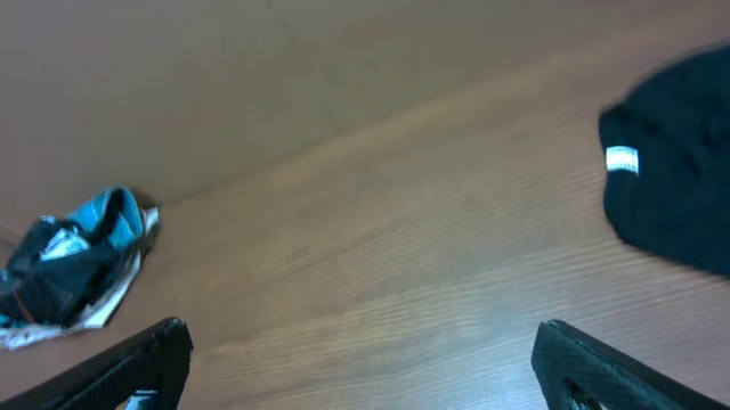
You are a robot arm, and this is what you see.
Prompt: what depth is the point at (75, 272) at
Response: Approximately 61.7 cm

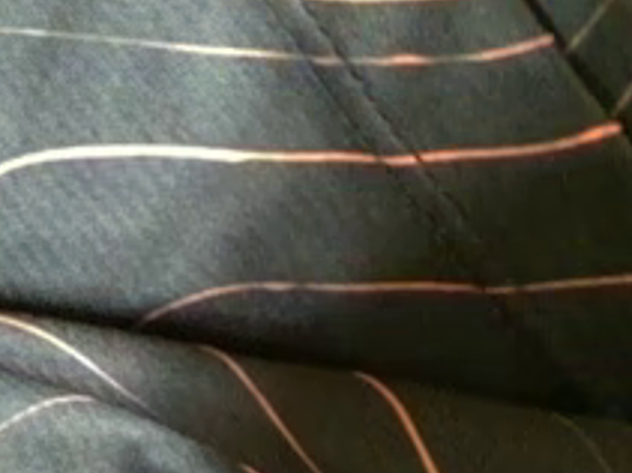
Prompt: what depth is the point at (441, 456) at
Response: Approximately 9.7 cm

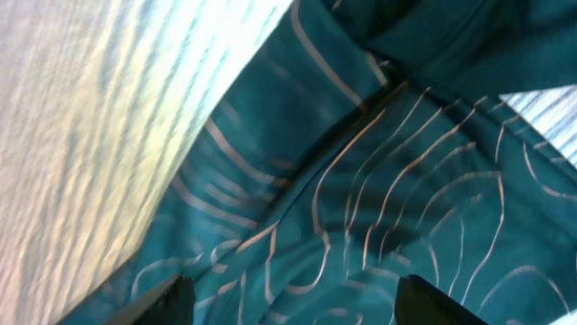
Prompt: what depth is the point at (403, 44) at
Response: Approximately 12.4 cm

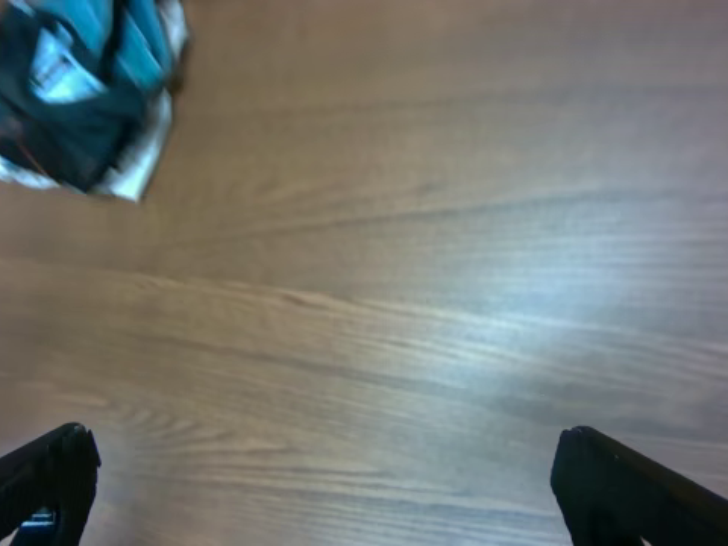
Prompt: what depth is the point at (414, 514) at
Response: Approximately 46.4 cm

